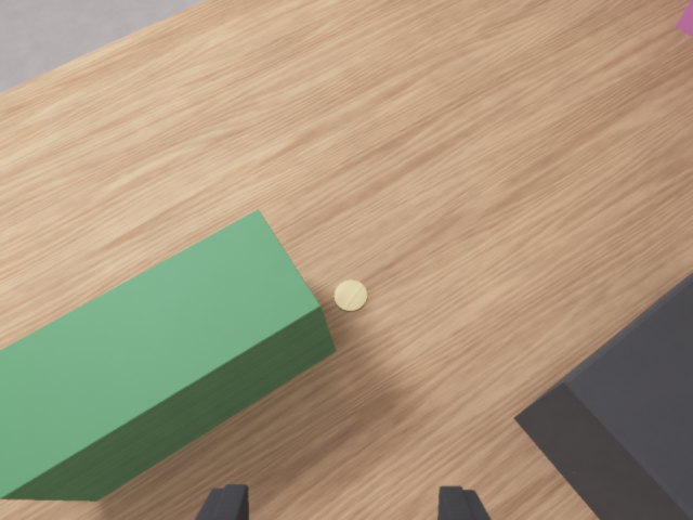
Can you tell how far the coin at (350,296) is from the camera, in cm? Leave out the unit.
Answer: 26.7
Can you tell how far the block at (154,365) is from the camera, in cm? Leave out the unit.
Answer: 19.2
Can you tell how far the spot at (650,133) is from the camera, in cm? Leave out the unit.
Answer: 30.3
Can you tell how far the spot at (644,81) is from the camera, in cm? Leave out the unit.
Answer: 32.3
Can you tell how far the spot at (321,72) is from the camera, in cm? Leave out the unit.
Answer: 35.1
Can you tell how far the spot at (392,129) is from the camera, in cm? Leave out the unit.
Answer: 32.2
